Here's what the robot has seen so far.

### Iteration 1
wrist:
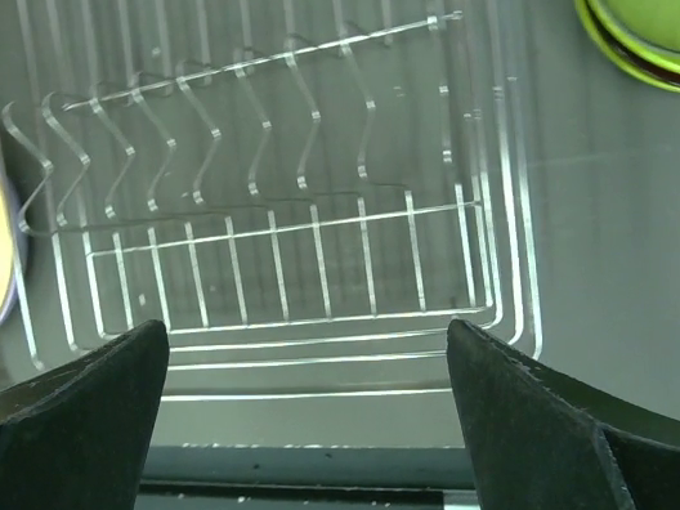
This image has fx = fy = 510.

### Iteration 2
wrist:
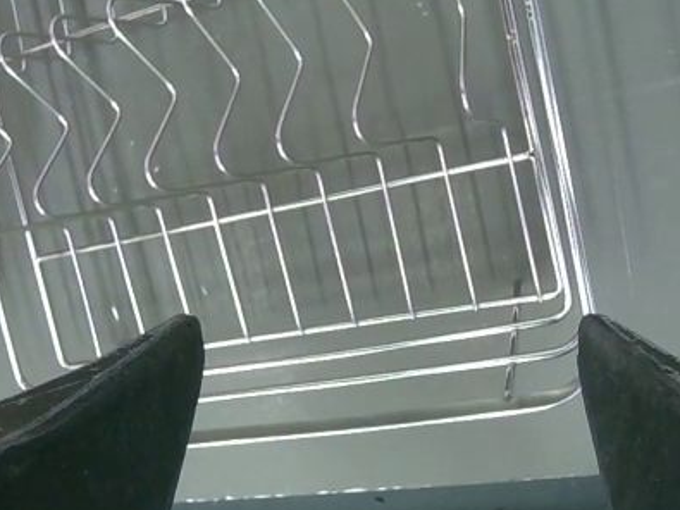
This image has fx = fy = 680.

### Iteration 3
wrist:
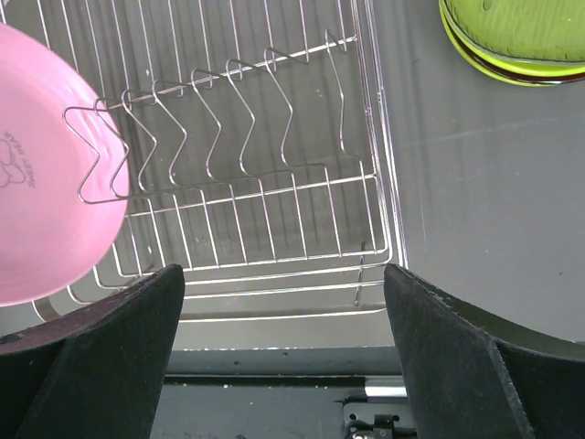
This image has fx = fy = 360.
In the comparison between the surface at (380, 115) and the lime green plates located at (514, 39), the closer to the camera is the lime green plates located at (514, 39).
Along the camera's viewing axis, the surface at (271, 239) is 349 millimeters out.
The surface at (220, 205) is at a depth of 361 millimeters.
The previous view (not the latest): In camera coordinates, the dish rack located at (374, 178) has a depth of 339 millimeters.
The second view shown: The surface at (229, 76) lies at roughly 357 millimeters from the camera.
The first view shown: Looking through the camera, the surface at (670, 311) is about 304 millimeters away.
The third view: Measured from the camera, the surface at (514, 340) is 73 millimeters away.
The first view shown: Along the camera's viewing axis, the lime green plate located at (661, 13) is 256 millimeters out.
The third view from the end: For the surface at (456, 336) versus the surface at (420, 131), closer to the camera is the surface at (456, 336).
